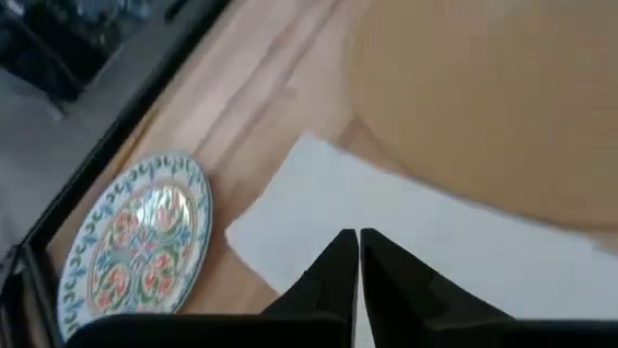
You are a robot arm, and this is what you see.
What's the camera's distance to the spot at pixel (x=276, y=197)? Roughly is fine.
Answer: That's 29 cm.
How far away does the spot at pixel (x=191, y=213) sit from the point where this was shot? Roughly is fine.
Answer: The spot at pixel (x=191, y=213) sits about 33 cm away.
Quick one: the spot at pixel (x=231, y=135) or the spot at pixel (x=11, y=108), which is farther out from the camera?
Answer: The farther one is the spot at pixel (x=11, y=108).
